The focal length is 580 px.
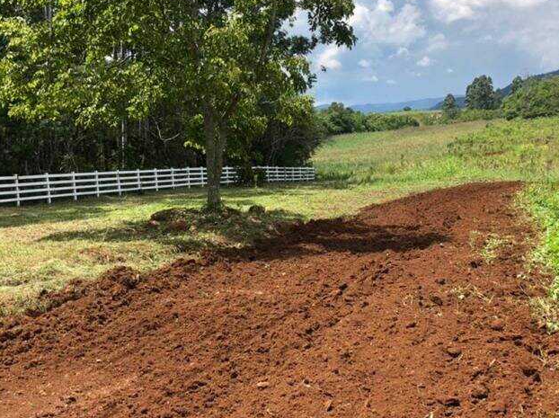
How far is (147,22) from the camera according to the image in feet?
36.0

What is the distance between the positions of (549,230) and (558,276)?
322 cm

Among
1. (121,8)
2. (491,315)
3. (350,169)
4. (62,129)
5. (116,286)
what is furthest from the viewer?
(350,169)

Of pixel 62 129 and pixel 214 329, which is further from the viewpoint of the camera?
pixel 62 129

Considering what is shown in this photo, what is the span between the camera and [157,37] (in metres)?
11.0

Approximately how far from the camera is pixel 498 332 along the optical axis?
192 inches

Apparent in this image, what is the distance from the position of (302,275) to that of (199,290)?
1.47 meters

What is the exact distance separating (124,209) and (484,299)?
1258 cm

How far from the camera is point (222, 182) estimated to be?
30.2m

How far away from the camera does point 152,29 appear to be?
36.2ft

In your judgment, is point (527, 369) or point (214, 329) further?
point (214, 329)

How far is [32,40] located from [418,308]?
30.7 feet

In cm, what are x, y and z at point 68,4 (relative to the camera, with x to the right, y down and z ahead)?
(-386, -376, 1093)

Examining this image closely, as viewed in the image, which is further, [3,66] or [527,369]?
[3,66]

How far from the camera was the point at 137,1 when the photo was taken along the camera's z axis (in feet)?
34.8

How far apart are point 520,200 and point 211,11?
9.88 metres

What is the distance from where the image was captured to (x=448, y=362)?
14.3 feet

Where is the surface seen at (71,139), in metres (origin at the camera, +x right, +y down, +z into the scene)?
(-8.78, -2.91, 24.91)

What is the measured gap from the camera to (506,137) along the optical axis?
2296 inches

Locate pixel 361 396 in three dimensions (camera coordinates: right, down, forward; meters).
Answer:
(0.57, 1.31, 3.98)

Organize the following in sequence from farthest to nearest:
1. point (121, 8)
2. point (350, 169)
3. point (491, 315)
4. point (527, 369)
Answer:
point (350, 169)
point (121, 8)
point (491, 315)
point (527, 369)

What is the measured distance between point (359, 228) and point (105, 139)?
1812cm

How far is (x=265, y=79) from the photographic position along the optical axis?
12.6 m
